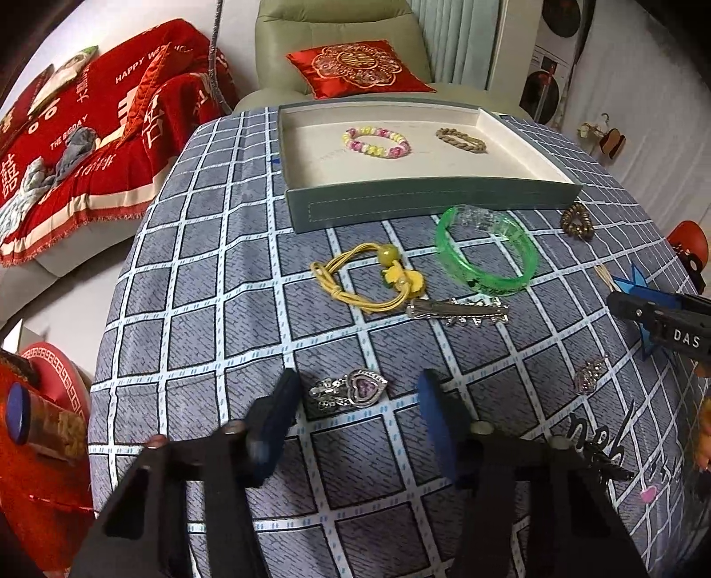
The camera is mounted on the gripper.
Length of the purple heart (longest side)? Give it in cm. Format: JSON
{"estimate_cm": 3.5}
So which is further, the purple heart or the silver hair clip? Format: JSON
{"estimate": "silver hair clip"}
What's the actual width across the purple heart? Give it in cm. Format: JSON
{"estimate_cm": 1.6}
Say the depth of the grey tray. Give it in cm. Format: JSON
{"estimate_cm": 17.7}
